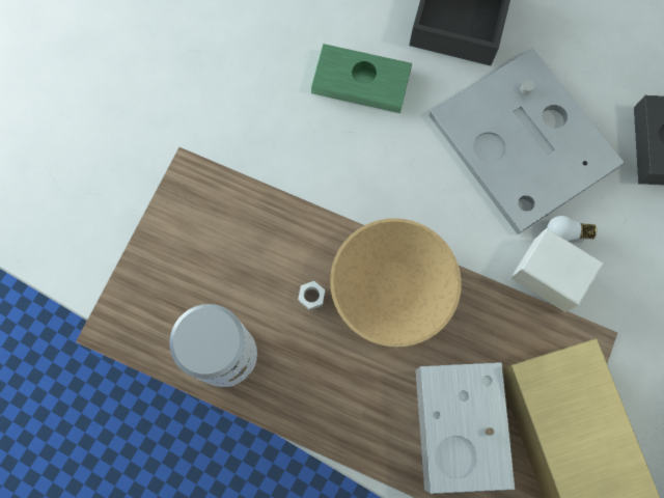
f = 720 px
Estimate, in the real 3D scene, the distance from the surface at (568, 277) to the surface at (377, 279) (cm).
19.4

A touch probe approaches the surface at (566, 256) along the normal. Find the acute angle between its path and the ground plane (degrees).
90

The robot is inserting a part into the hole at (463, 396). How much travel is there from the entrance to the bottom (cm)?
0.5

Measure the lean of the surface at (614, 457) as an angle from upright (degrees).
90

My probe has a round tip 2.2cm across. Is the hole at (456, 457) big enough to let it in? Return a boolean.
true

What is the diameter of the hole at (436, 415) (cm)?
0.7

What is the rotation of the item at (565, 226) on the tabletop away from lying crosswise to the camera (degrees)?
4

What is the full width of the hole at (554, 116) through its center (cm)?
2.8

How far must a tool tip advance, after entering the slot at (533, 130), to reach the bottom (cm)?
0.3

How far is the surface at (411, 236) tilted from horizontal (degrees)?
45

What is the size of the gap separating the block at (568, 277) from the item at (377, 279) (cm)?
6.0

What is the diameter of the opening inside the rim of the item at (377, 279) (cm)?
12.6

